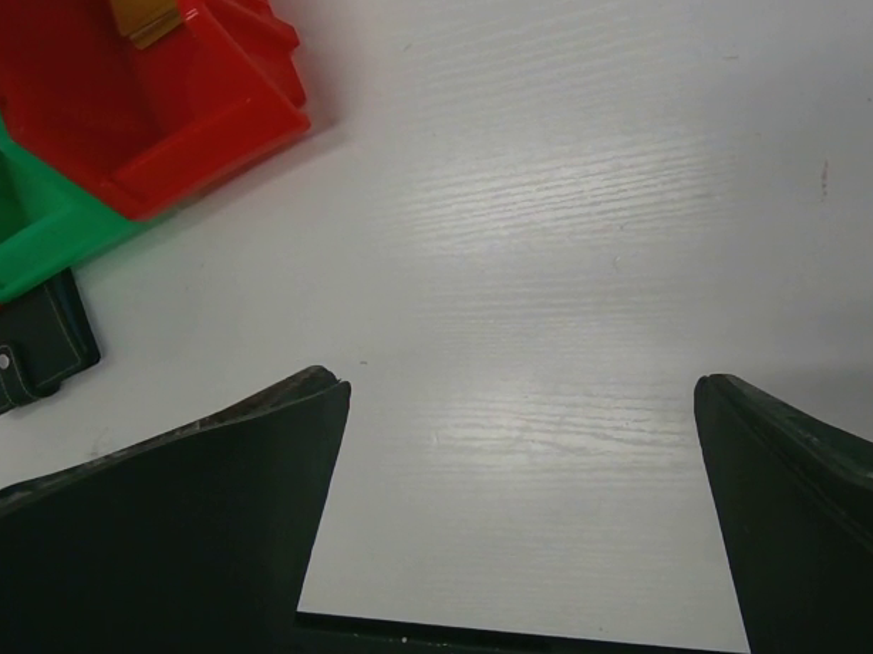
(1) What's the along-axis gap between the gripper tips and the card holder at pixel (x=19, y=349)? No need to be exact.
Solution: 14 centimetres.
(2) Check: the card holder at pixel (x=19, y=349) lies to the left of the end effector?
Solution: Yes.
